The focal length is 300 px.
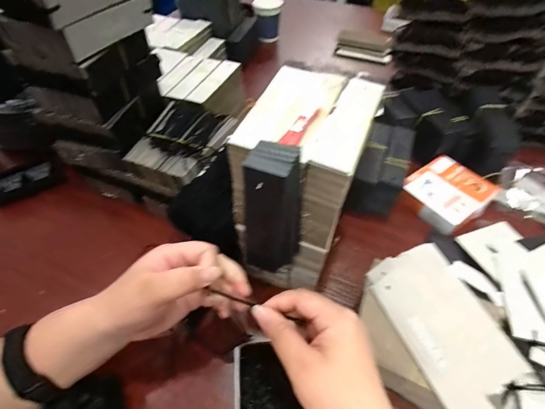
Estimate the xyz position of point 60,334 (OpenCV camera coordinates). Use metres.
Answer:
(-0.173, 0.106, 0.247)

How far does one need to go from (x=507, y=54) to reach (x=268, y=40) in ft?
1.79

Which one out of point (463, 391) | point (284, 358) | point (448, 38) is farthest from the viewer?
point (448, 38)

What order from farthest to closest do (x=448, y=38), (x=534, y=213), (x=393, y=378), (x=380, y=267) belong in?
(x=448, y=38), (x=534, y=213), (x=380, y=267), (x=393, y=378)

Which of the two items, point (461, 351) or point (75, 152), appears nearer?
point (461, 351)

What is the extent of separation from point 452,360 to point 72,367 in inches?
12.53

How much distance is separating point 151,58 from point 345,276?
398 mm

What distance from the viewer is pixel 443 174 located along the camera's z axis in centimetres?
46.9

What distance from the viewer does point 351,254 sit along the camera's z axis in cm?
41.6

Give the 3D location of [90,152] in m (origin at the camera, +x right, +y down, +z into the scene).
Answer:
(-0.235, -0.067, 0.392)

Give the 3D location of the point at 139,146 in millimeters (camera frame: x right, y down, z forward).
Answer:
(-174, -75, 394)

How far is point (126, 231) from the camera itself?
471 mm

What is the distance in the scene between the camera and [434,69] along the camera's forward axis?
1.762 feet

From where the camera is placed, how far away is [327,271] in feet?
1.29

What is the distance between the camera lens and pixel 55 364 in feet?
0.82

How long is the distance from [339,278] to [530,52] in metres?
0.46

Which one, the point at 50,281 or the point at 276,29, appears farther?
the point at 276,29

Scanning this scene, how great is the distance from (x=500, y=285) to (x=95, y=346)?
0.41m

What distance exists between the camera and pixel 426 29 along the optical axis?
19.93 inches

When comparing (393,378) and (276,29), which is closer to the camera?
(393,378)

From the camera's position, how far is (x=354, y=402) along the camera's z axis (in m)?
0.19

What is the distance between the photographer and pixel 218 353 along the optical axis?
0.33 meters

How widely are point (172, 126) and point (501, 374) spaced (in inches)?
17.12
